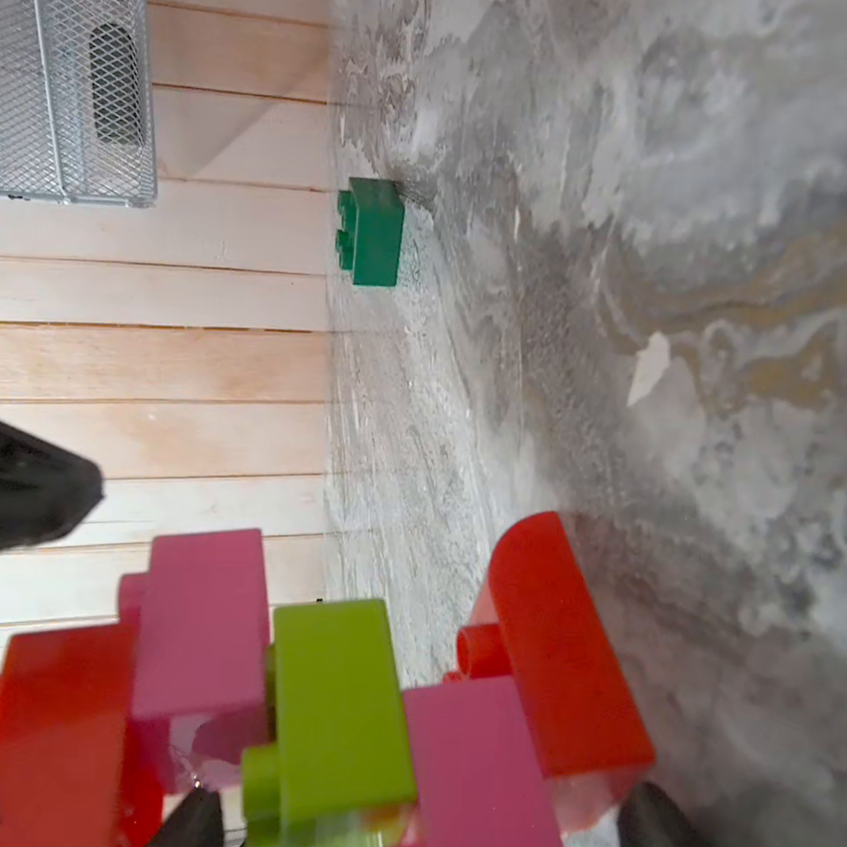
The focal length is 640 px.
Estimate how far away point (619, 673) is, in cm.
10.9
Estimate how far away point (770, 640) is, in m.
0.077
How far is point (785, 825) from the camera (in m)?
0.076
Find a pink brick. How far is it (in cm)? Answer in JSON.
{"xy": [198, 612], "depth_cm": 10.7}
